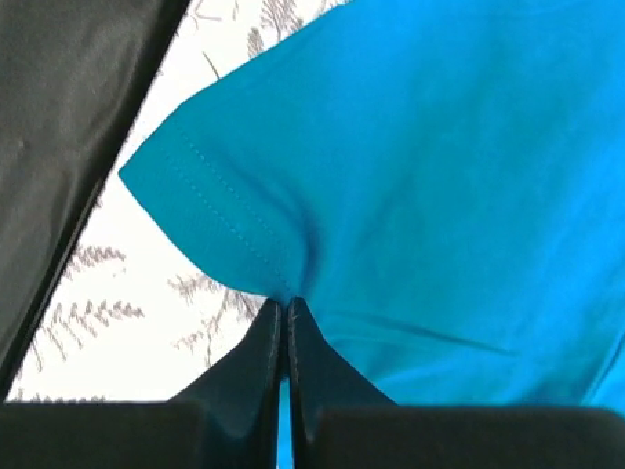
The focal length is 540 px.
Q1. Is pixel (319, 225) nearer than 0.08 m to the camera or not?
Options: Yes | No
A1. No

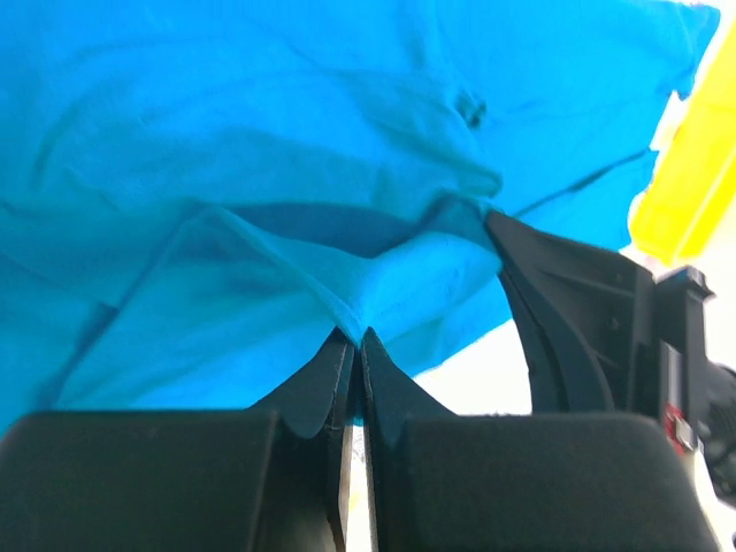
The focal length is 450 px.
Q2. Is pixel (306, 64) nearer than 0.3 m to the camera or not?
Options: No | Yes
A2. Yes

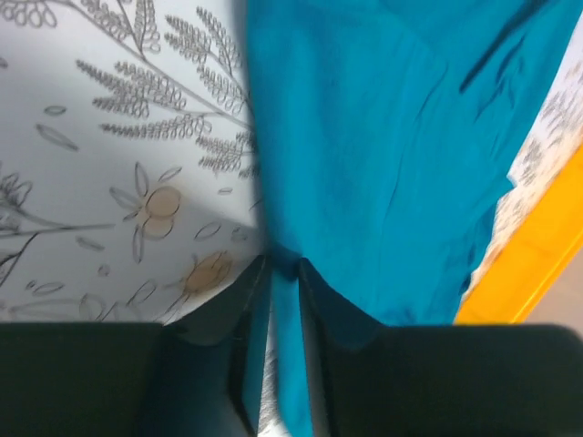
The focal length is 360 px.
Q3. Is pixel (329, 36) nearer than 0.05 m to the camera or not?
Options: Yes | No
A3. No

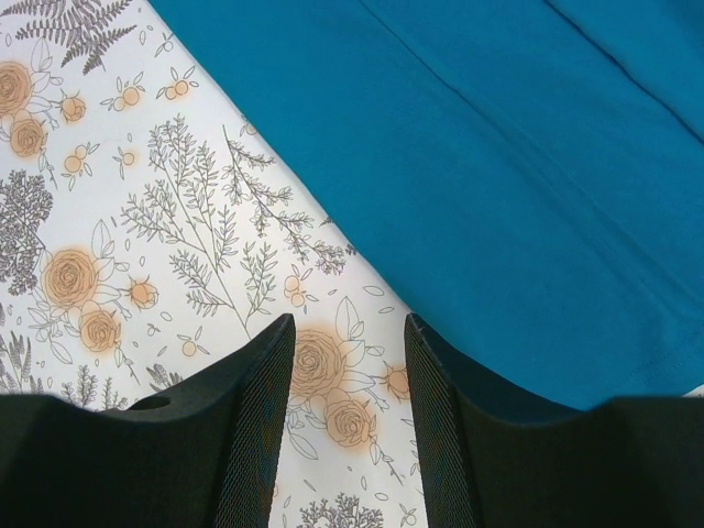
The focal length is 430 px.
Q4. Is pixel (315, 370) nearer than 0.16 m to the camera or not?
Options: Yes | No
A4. No

